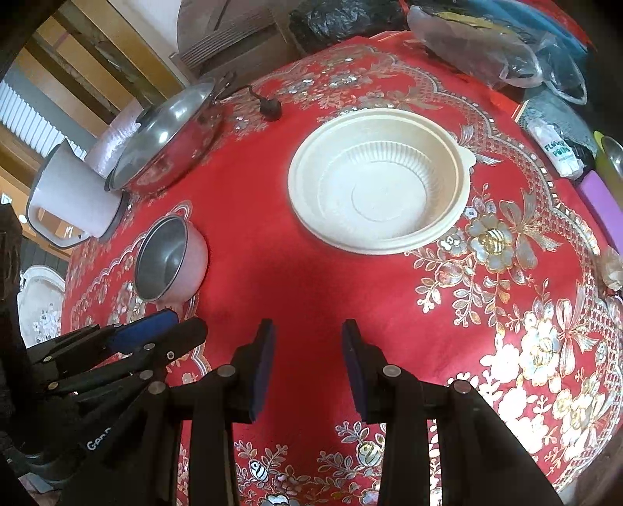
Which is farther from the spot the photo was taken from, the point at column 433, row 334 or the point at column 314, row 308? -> It would be the point at column 314, row 308.
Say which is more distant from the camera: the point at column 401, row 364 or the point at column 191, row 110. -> The point at column 191, row 110.
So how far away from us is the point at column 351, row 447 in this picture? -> It's 14.4 cm away.
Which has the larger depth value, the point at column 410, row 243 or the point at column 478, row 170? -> My answer is the point at column 478, row 170.
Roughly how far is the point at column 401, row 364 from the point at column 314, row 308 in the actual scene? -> Straight line: 8.3 cm.
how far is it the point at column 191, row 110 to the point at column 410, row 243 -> Looks like 45.4 cm.
